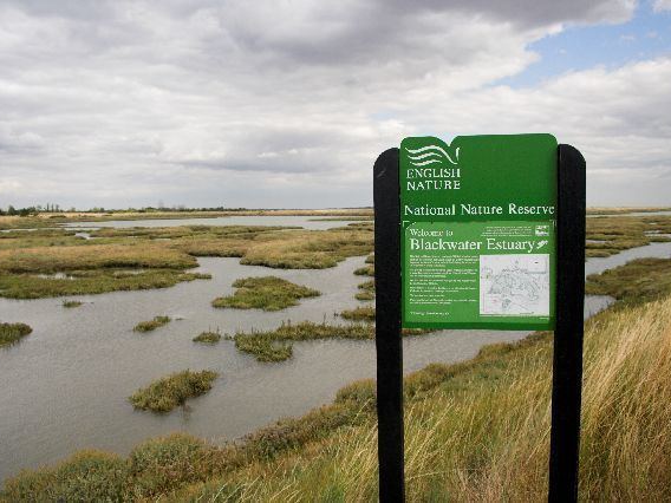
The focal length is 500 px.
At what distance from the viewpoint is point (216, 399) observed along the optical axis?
13.7m

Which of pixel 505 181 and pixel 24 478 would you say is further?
pixel 24 478

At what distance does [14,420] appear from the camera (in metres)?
12.5

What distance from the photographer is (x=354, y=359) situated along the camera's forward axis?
55.7 feet

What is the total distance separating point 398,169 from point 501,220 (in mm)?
852

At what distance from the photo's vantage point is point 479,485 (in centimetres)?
467

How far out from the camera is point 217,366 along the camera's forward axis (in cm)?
1638

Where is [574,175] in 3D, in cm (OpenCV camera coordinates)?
(171, -55, 360)

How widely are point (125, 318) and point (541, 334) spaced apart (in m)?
18.3

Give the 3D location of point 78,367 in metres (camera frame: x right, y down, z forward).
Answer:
(-8.69, 3.94, 16.51)

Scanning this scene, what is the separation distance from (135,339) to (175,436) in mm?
10056

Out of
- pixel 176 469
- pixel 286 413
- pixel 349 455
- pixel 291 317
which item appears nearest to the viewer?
pixel 349 455

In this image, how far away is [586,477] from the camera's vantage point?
4655 mm

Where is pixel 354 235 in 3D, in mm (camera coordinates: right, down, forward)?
(2764, -2265, 70672)

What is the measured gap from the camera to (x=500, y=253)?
12.1ft

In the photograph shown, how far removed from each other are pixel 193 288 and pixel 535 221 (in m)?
29.8

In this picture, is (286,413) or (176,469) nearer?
(176,469)

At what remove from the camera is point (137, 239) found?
6434cm

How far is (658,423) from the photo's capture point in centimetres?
526

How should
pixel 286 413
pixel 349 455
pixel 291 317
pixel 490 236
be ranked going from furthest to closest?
pixel 291 317 → pixel 286 413 → pixel 349 455 → pixel 490 236

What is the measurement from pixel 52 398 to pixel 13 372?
3.48 meters

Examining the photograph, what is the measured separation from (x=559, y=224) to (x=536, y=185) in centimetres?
33

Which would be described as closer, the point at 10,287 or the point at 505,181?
the point at 505,181
